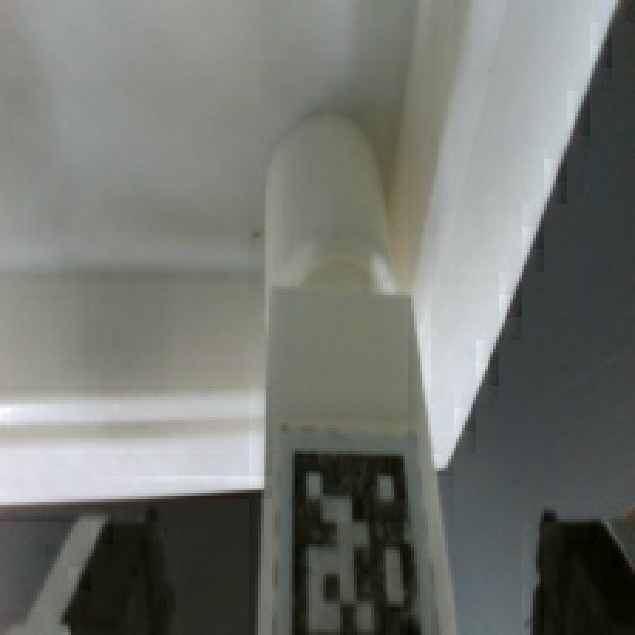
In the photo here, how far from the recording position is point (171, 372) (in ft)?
0.415

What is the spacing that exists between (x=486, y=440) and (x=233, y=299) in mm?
125

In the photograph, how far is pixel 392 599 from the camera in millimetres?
73

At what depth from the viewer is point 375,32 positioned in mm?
108

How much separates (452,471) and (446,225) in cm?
12.9

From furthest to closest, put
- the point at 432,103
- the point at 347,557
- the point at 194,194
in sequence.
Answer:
the point at 194,194 > the point at 432,103 > the point at 347,557

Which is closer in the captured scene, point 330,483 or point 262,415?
point 330,483

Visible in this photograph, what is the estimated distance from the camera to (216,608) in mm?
266

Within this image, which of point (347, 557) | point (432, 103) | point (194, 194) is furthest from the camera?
point (194, 194)

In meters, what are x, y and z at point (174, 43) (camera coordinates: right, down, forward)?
(-0.035, -0.035, 0.105)

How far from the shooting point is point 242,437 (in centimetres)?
13.3

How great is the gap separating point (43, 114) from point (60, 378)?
39mm

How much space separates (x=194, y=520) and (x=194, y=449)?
0.092m

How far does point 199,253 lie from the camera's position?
0.136 metres

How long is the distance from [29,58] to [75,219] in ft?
0.095

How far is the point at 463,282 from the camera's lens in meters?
0.110

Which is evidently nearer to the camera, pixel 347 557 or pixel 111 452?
pixel 347 557

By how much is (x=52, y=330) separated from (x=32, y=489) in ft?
0.090

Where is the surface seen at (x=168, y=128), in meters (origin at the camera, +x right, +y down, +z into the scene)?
(-0.039, -0.027, 0.115)

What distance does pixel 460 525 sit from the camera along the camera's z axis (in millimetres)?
241

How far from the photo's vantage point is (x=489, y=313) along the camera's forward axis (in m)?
0.116

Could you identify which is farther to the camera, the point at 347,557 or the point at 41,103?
the point at 41,103

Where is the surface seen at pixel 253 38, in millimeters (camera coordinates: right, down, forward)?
(-16, -37, 106)
